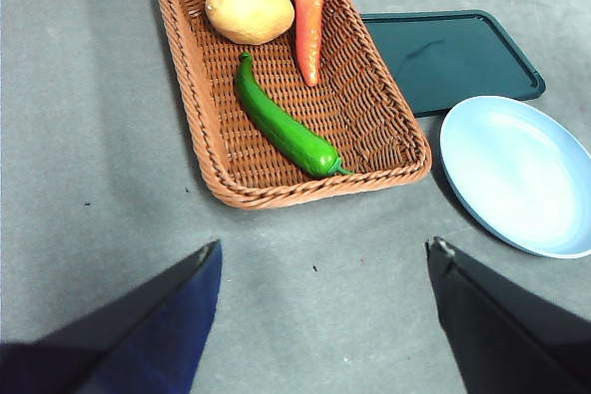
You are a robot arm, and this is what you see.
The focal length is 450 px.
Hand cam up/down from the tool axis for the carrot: up
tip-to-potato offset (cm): left: 7.0, then up: 5.7, then forward: 33.0
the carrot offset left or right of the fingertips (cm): left: 1.9
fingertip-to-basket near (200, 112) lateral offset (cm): left: 9.6
